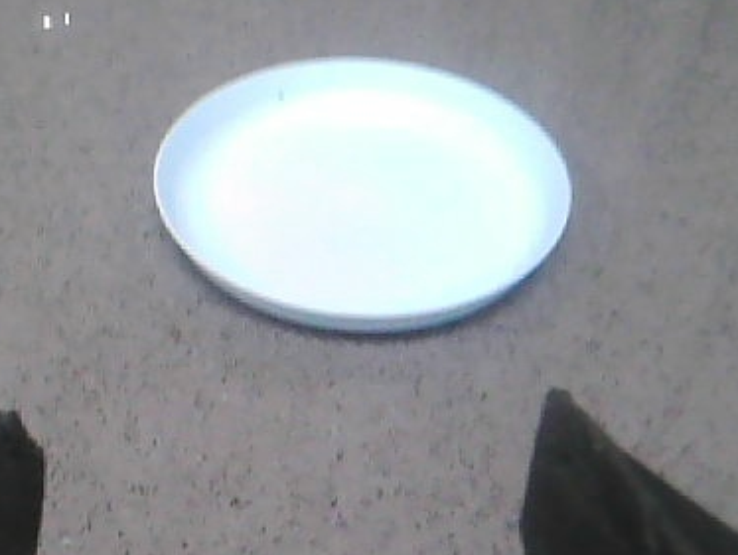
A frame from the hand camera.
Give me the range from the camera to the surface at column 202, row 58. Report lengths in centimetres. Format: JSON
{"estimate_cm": 52.4}
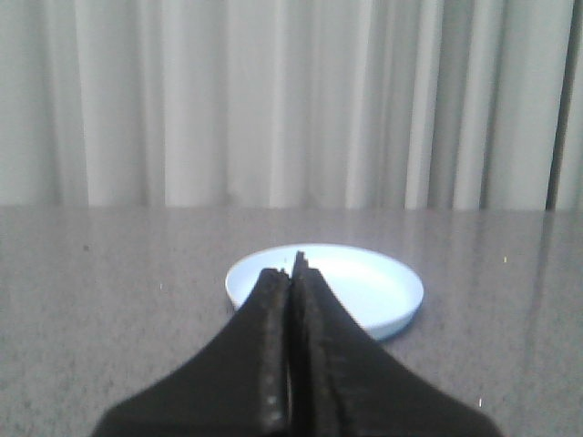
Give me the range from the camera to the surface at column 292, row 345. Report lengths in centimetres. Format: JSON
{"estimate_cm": 10.6}
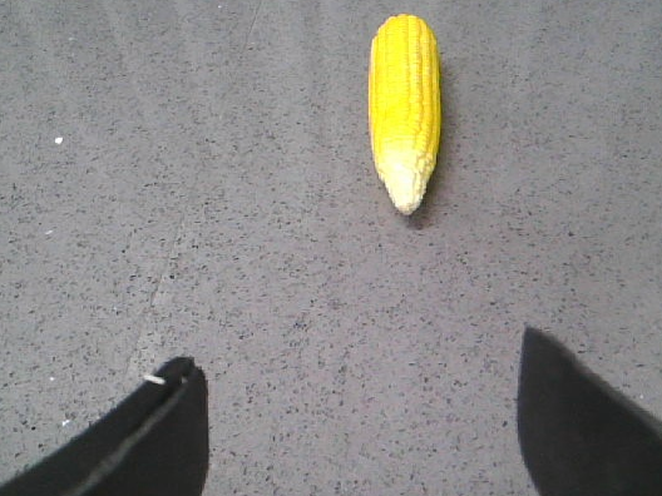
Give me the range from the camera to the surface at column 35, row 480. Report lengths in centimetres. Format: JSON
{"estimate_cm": 7.7}
